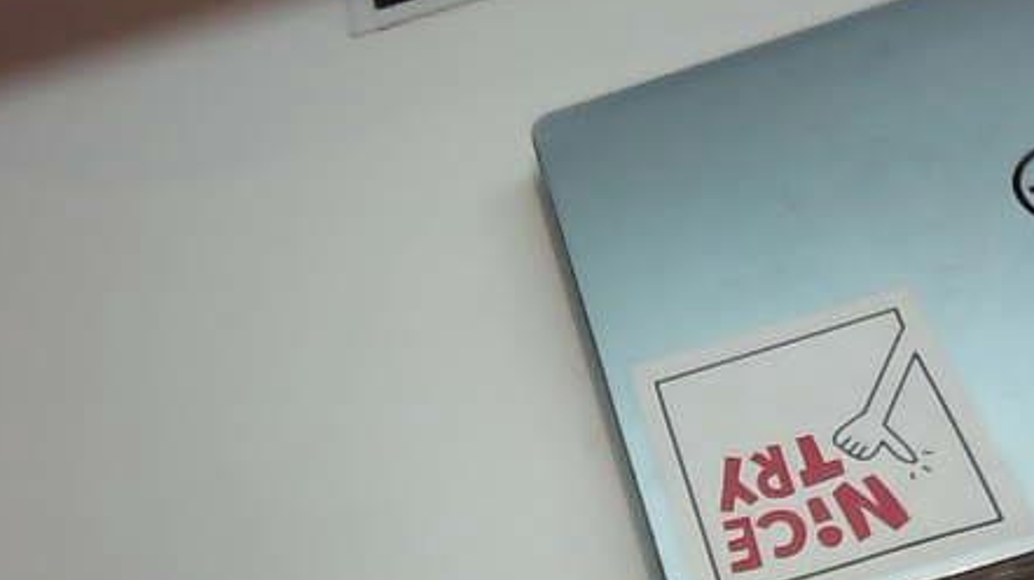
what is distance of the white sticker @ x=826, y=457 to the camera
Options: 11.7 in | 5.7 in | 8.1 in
11.7 in
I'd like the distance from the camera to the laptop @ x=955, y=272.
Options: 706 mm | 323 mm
323 mm
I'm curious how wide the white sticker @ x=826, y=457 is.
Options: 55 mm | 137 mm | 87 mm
87 mm
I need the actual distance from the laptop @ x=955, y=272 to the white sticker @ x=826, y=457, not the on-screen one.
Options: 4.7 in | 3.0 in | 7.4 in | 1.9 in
3.0 in
